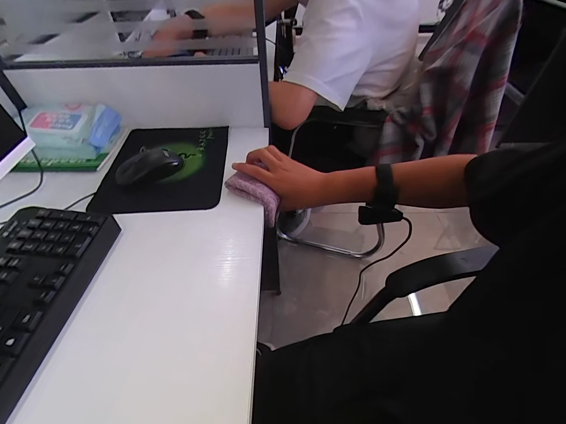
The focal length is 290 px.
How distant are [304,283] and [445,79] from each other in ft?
2.797

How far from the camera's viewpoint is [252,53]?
19.70 inches

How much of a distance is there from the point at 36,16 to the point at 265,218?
76.6 cm

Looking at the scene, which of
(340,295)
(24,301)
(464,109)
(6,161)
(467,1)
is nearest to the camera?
(24,301)

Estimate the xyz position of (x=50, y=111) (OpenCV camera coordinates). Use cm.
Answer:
(-45.0, -19.4, 55.7)

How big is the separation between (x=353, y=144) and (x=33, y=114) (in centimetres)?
86.3

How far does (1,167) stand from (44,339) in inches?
10.43

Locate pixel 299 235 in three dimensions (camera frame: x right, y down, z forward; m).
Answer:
(0.074, 0.106, 1.311)

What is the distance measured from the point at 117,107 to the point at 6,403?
0.504 metres

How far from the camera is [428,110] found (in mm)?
726

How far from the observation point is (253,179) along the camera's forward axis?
1.554ft

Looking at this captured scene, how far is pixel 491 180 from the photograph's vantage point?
329 mm

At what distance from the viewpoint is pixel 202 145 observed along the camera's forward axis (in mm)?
570

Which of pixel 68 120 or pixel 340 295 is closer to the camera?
pixel 68 120

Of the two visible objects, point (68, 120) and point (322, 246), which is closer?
point (68, 120)

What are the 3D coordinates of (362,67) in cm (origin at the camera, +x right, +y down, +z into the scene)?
(18.4, -33.7, 67.2)

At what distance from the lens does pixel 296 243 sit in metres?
1.287

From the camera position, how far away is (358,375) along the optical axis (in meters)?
0.395

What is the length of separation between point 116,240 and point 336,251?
995 millimetres

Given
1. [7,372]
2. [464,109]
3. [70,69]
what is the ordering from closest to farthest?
[7,372], [70,69], [464,109]

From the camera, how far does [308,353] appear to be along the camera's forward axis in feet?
1.498

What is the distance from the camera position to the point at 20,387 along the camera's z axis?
0.282 metres

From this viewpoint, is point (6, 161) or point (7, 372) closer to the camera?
point (7, 372)
